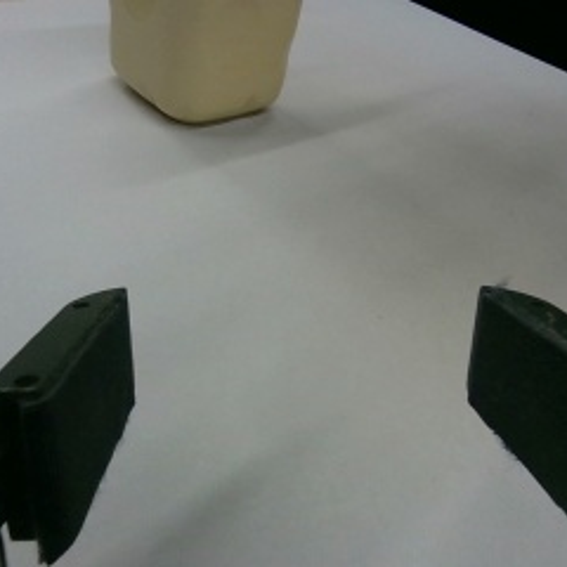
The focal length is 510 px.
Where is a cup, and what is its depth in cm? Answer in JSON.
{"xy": [204, 55], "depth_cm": 24.9}
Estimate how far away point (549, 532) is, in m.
0.150
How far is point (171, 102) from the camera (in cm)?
27.0
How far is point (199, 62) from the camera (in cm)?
25.1
